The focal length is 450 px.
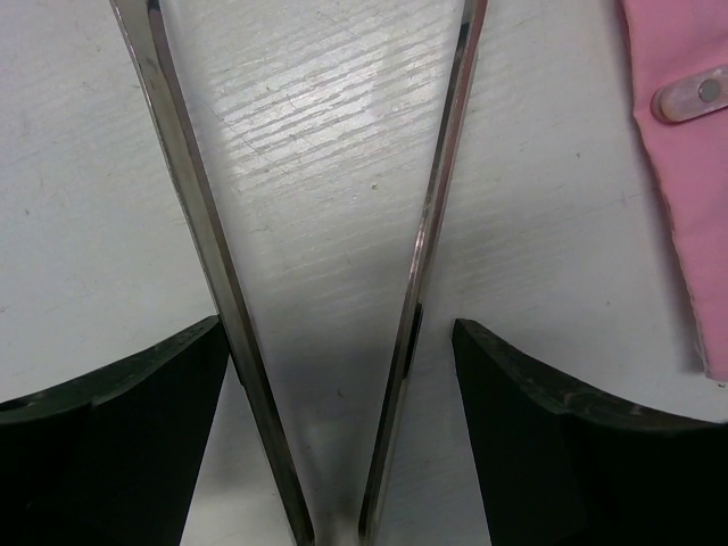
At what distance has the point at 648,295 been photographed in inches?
5.77

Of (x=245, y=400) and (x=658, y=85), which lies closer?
(x=658, y=85)

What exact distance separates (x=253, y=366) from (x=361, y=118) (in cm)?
9.0

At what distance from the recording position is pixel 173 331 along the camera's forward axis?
15.5cm

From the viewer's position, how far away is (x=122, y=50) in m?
0.138

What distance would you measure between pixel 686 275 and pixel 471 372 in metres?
0.078

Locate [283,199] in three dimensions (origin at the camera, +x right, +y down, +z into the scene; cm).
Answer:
(-2.3, -2.5, 14.5)

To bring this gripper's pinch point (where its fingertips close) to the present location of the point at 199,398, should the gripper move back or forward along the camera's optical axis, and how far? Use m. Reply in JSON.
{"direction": "back", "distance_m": 0.025}

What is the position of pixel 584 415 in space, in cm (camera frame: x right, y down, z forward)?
(3.6, 2.2, 6.9)

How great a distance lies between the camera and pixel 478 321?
151 mm

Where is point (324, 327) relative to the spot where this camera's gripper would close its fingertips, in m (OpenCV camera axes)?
(-0.005, 0.000, 0.003)

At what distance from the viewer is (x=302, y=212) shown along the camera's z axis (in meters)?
0.146

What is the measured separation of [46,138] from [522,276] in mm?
163

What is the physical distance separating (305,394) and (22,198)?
11.6 centimetres

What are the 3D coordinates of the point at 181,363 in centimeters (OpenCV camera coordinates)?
(-4.4, 2.2, 11.2)

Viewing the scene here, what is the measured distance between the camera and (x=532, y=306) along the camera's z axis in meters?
0.149

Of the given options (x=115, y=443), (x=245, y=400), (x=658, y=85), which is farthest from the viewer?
(x=245, y=400)

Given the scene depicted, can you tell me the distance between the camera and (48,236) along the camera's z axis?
0.150 m

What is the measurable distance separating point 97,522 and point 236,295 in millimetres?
81

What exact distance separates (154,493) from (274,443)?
0.065 m

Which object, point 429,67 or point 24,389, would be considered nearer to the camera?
point 429,67

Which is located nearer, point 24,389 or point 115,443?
point 115,443

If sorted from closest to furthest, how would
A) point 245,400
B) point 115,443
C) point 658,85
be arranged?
point 115,443 < point 658,85 < point 245,400

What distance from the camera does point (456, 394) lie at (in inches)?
6.14

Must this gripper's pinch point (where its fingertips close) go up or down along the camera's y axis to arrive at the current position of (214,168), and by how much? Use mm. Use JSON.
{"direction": "up", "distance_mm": 52}

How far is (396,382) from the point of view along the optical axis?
0.511ft

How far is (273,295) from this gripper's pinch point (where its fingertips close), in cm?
2.5
